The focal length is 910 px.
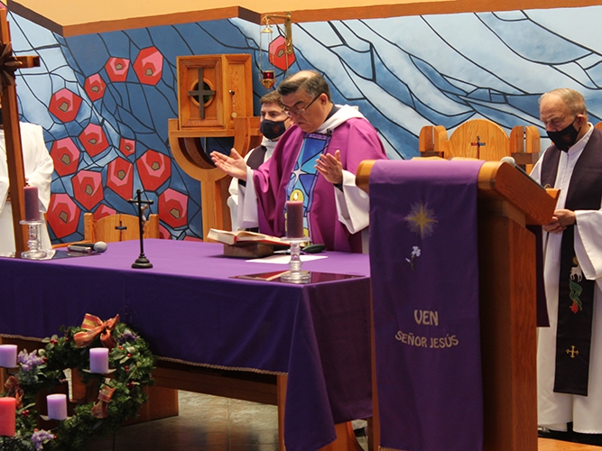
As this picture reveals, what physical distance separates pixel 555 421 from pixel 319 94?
2132mm

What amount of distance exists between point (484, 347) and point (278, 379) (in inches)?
44.4

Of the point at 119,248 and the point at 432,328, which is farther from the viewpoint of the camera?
the point at 119,248

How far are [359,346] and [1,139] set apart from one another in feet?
16.1

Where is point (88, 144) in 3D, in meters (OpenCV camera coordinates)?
(-1.92, -0.73, 8.22)

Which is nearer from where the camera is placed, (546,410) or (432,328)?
(432,328)

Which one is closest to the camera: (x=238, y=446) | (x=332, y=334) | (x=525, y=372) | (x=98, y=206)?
(x=525, y=372)

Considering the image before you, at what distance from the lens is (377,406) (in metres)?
2.80

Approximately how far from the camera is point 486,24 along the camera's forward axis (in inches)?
249

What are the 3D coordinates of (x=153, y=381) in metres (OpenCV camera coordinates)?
(-0.64, 0.68, 3.96)

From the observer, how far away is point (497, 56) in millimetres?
6305

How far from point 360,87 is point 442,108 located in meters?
0.68

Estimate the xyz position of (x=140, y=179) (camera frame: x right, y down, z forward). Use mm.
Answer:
(-1412, -401, 7996)

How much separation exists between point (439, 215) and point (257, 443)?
2.46 meters

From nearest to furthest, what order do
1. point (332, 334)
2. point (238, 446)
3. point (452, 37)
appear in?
point (332, 334) → point (238, 446) → point (452, 37)

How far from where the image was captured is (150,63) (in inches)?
307

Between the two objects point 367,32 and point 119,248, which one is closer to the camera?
point 119,248

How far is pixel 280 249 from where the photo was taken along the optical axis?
4437mm

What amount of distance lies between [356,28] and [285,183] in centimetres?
223

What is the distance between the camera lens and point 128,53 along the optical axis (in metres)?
7.91

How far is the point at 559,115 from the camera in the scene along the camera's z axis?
186 inches

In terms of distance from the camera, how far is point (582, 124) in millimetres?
4811

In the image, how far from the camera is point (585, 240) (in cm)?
469
